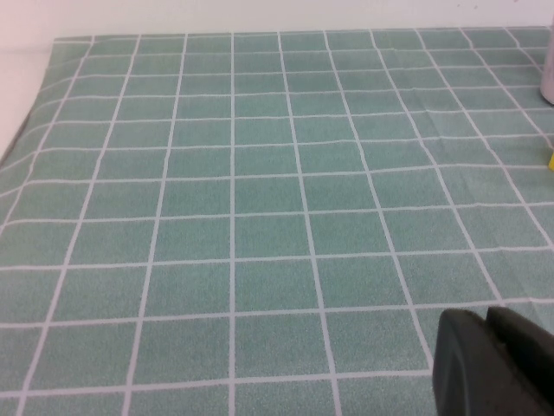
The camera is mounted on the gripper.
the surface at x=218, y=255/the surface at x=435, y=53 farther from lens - The surface at x=435, y=53.
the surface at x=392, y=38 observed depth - 0.561m.
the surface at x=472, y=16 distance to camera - 0.580m.
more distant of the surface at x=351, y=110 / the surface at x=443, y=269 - The surface at x=351, y=110.
